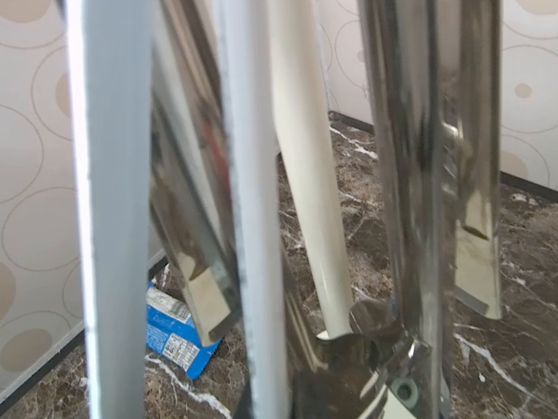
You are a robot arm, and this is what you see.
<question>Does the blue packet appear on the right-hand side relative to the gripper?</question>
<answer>no</answer>
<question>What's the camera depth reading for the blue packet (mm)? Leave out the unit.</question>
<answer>426</answer>
